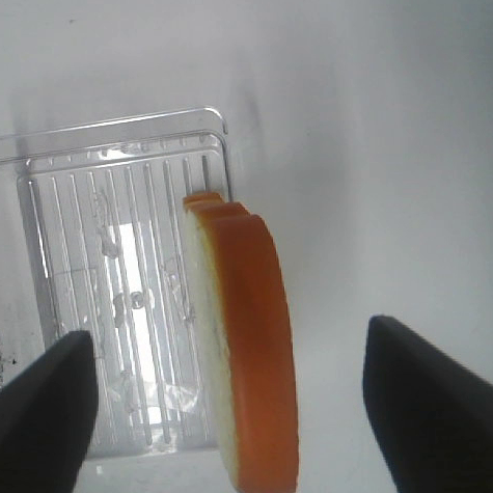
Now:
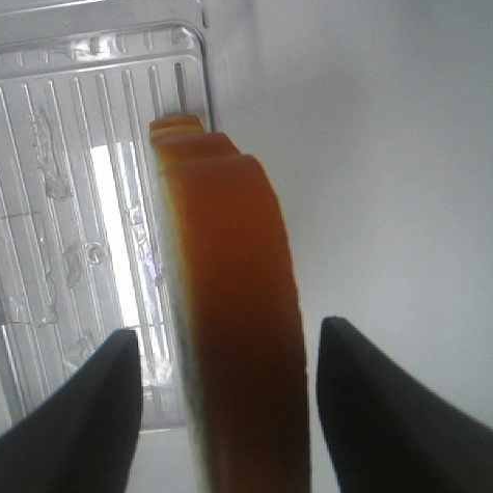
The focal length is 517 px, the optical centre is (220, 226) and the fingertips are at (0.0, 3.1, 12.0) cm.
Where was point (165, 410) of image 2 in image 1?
[191, 434]
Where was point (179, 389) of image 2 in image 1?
[202, 414]
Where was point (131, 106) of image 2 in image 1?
[168, 186]
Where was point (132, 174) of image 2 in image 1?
[168, 237]
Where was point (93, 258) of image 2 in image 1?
[135, 304]
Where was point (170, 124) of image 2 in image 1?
[198, 198]
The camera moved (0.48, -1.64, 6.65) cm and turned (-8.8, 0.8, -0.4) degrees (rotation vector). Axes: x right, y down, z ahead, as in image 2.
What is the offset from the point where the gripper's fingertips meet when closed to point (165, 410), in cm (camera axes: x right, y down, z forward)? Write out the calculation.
Same point in image 1: (191, 434)
Lens distortion: small
Without the rotation = (191, 434) rotated by (8.8, -0.8, 0.4) degrees = (184, 346)
Parallax in y = 346 - 410 = -64 px
Pixels from centre = 346 - 226 = 120 px
Depth = (focal length * move down - pixels from centre * move ahead) / parallax = (517 * (-1.64) - 120 * 6.65) / (-64) = (-847.88 - 798) / (-64) = -1645.88 / (-64) = 25.7 cm
Right of the camera = (x - centre x) * depth / focal length = (165 - 220) * 25.7 / 517 = -2.7 cm
Down from the camera = (y - centre y) * depth / focal length = (410 - 226) * 25.7 / 517 = 9.1 cm
From the fingertips = (right, down, depth) - fingertips = (-2.7, 9.1, 25.7) - (0.0, 3.1, 12.0) = (-2.7, 6.0, 13.7) cm
Would closing now pinch that exact spot? no
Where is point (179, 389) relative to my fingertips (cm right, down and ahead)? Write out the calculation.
Same point in image 1: (202, 414)
Lens distortion: small
Without the rotation = (202, 414) rotated by (8.8, -0.8, 0.4) degrees = (195, 328)
Parallax in y = 328 - 389 = -61 px
Pixels from centre = 328 - 226 = 102 px
Depth = (focal length * move down - pixels from centre * move ahead) / parallax = (517 * (-1.64) - 102 * 6.65) / (-61) = (-847.88 - 678.3) / (-61) = -1526.18 / (-61) = 25.0 cm
Right of the camera = (x - centre x) * depth / focal length = (179 - 220) * 25.0 / 517 = -2.0 cm
Down from the camera = (y - centre y) * depth / focal length = (389 - 226) * 25.0 / 517 = 7.9 cm
From the fingertips = (right, down, depth) - fingertips = (-2.0, 7.9, 25.0) - (0.0, 3.1, 12.0) = (-2.0, 4.8, 13.0) cm
Would closing now pinch that exact spot? no
